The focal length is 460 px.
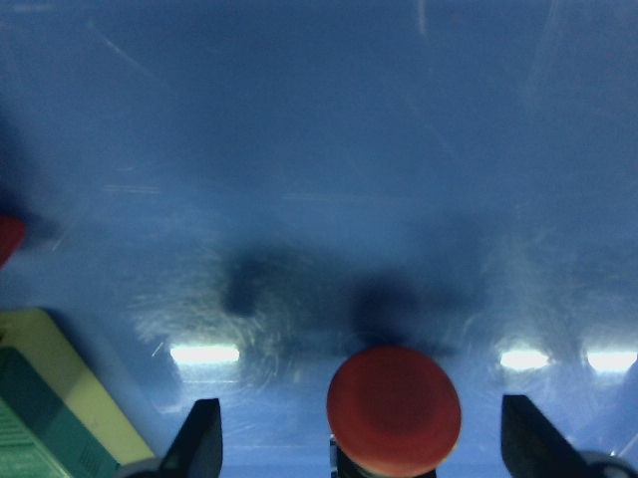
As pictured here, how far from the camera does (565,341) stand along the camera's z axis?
0.490ft

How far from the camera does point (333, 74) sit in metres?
0.095

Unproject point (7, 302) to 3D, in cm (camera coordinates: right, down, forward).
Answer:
(-9.3, 1.8, 13.6)

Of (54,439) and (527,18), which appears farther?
(54,439)

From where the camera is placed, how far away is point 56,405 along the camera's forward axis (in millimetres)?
139

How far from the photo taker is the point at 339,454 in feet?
0.516

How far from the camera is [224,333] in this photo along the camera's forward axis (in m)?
0.146

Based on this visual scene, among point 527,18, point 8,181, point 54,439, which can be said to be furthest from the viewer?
point 54,439

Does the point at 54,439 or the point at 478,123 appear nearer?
the point at 478,123

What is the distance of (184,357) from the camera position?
153 millimetres

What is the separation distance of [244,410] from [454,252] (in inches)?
3.99

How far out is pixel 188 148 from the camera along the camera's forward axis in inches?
4.16

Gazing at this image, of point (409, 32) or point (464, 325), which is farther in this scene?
point (464, 325)

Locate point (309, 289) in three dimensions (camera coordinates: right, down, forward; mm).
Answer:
(-4, 14, 134)

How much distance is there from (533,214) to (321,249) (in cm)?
5.5

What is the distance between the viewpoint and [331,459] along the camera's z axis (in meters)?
0.164

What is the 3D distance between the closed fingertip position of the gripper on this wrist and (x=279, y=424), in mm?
38

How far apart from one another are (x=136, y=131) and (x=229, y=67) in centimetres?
2.7

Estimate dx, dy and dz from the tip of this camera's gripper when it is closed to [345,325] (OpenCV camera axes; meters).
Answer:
(-0.005, -0.031, -0.016)

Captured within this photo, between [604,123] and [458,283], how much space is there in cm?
5.4

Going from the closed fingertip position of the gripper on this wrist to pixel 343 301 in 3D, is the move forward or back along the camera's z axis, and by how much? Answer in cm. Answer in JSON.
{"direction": "back", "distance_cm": 2.3}

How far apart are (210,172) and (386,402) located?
0.079 metres

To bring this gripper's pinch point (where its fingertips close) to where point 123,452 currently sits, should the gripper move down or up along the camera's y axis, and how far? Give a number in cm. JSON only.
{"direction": "down", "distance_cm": 2.2}

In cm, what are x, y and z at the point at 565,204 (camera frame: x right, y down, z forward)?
(6.1, -0.9, 11.6)

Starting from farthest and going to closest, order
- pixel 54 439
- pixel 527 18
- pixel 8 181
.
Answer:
pixel 54 439 → pixel 8 181 → pixel 527 18

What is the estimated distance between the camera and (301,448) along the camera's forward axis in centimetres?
19.3

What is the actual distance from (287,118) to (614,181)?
0.080 metres
